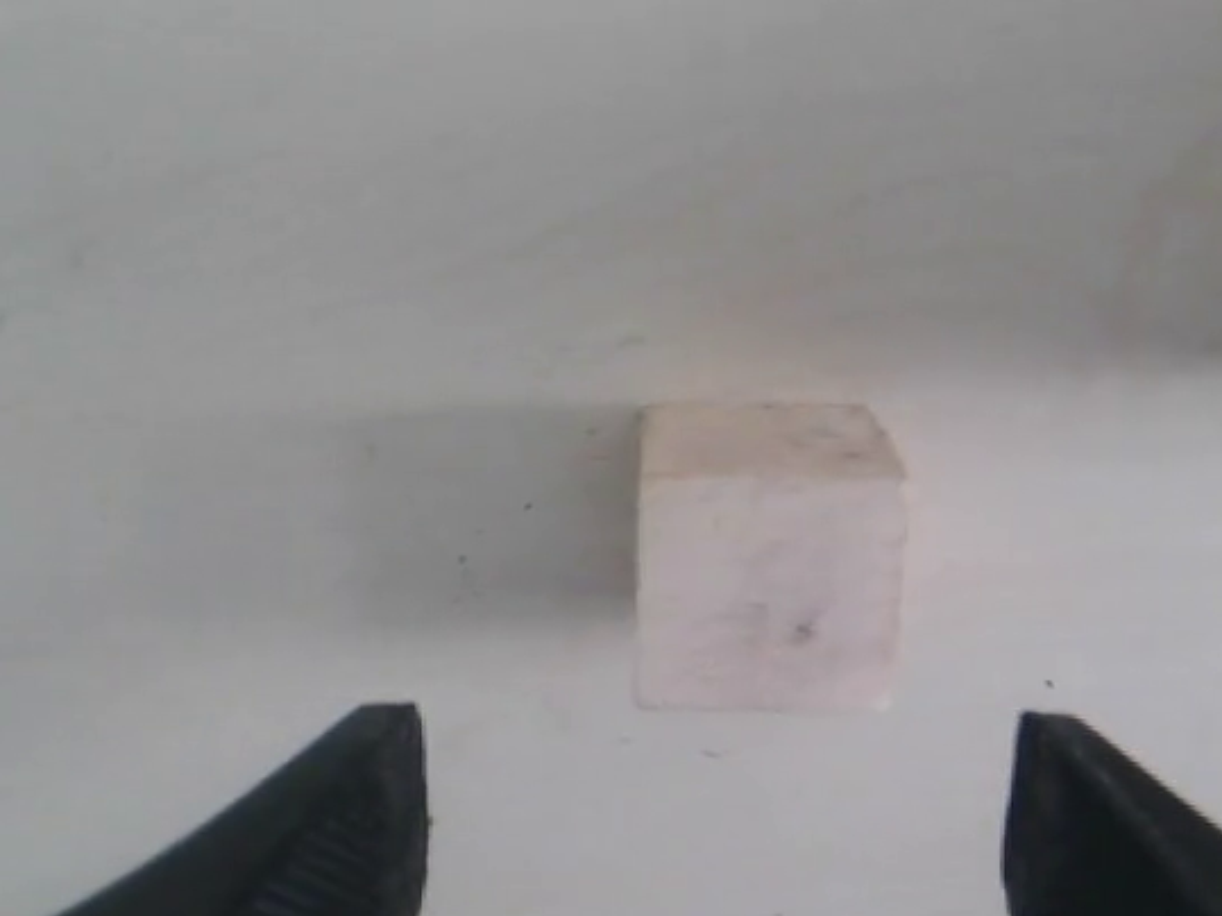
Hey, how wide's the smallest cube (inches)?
1.5
